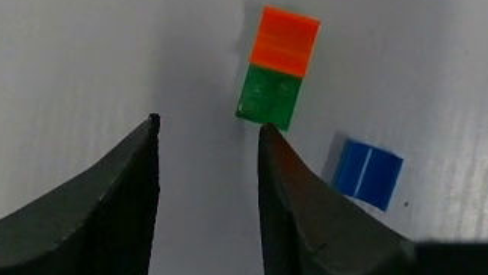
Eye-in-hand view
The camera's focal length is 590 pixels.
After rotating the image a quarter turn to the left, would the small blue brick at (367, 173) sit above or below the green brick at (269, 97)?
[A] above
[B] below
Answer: [A]
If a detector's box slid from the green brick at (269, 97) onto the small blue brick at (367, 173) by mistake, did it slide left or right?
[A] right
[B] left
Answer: [A]
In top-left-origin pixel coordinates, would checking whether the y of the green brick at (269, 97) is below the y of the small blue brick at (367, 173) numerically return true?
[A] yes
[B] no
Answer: [A]
